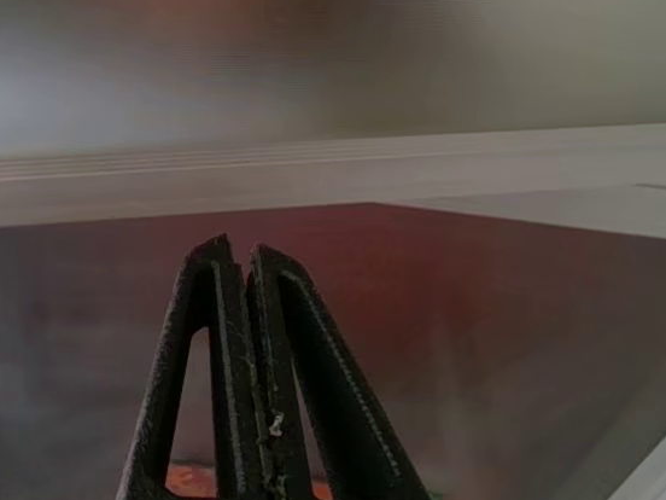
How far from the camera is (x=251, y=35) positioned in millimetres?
275

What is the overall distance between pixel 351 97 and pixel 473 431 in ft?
1.248

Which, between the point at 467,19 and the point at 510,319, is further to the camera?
the point at 510,319

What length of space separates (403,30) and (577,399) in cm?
37.8

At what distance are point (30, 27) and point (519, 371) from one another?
42.3cm

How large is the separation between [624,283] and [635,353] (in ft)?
0.223

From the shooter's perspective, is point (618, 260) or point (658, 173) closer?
point (658, 173)

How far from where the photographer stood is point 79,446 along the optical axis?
0.642 metres

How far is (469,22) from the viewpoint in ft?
0.986

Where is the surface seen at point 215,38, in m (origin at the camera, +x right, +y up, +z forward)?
(-0.041, 0.073, 0.271)

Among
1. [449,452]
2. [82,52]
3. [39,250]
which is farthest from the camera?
[449,452]

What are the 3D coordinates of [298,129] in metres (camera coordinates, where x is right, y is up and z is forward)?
(-0.015, 0.047, 0.311)

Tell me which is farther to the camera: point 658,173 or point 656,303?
point 656,303

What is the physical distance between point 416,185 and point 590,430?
0.347 metres

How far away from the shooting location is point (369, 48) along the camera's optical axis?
0.294 m

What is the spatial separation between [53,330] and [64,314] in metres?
0.022

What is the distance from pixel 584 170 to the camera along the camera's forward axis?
37.6 cm

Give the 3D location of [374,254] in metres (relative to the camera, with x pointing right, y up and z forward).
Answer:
(0.023, -0.003, 0.496)

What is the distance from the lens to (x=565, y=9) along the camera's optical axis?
30.9 cm

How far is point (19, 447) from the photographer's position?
0.643 m

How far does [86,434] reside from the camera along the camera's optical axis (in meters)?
0.631

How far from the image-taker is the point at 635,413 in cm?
60.5

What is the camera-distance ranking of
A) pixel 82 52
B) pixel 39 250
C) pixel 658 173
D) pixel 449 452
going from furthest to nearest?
pixel 449 452 > pixel 39 250 > pixel 658 173 > pixel 82 52
